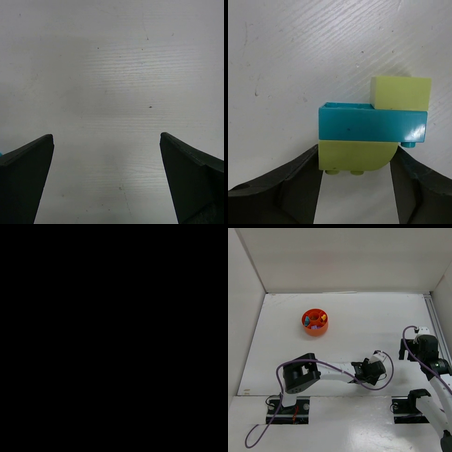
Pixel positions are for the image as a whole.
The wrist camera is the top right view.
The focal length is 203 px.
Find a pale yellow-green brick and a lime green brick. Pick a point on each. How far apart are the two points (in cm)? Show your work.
Pale yellow-green brick: pixel (401, 92), depth ≈ 11.1 cm
Lime green brick: pixel (354, 156), depth ≈ 11.5 cm
Offset across the image ≈ 4.4 cm
Depth offset = 11.5 - 11.1 = 0.4 cm
Distance = √(offset across the image² + depth offset²) = √(4.4² + 0.4²) = 4.4 cm
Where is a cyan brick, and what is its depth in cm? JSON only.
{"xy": [372, 124], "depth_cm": 11.1}
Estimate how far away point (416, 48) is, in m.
0.142
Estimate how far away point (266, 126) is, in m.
0.147
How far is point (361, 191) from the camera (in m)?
0.164
